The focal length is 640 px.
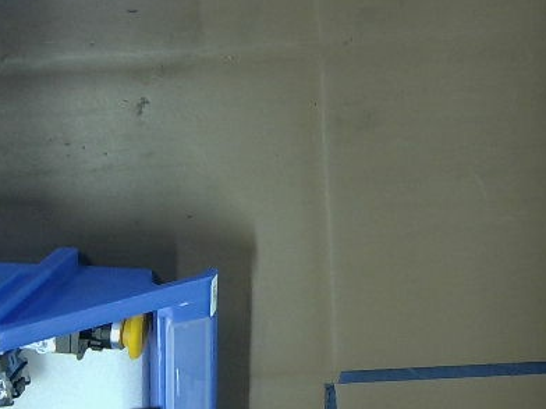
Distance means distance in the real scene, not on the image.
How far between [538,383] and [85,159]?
0.365 meters

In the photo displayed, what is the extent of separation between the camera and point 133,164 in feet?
1.478

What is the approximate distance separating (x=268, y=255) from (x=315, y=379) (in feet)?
0.336

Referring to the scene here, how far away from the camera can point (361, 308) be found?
46.5 cm

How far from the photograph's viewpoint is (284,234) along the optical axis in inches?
17.92

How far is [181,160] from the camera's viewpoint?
447 millimetres

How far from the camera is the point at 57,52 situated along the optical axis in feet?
1.428

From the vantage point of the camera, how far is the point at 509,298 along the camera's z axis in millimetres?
455

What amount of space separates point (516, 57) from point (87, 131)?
29.2 centimetres

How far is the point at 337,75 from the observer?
0.425m

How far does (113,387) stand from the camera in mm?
473

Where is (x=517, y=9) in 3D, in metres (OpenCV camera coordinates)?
(0.159, -0.127, 0.406)

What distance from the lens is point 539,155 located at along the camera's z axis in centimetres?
42.8

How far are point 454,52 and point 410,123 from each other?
0.179 ft

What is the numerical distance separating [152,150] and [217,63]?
0.248ft

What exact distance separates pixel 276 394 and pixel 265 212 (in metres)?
0.141

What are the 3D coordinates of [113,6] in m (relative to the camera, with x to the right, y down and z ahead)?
(-0.104, -0.130, 0.425)

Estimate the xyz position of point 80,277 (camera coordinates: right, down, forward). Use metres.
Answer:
(-0.129, 0.049, 0.444)
